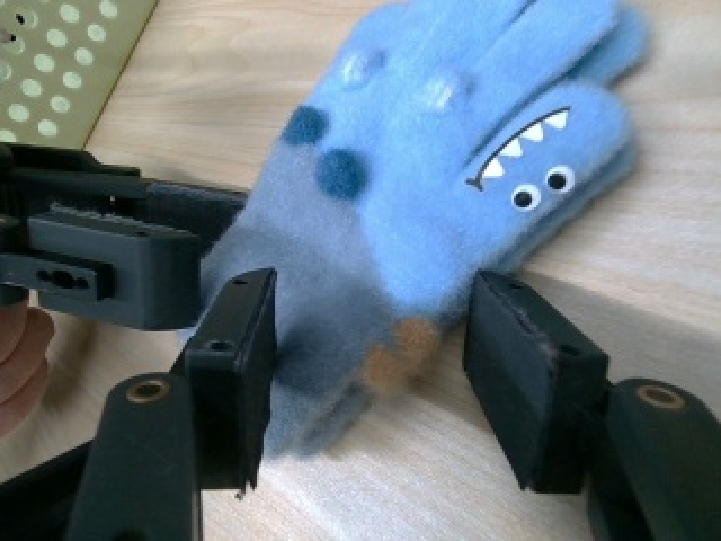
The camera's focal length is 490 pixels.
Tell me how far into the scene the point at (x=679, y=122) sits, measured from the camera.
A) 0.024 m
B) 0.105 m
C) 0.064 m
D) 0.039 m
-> B)
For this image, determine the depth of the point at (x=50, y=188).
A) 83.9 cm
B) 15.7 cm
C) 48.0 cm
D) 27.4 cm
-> B)
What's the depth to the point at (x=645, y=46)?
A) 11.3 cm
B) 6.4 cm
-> A)
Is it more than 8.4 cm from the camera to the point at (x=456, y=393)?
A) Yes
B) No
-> A)
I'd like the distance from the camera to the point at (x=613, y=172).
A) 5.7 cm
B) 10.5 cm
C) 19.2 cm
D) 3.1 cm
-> B)
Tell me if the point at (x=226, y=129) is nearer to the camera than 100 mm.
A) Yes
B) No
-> B)
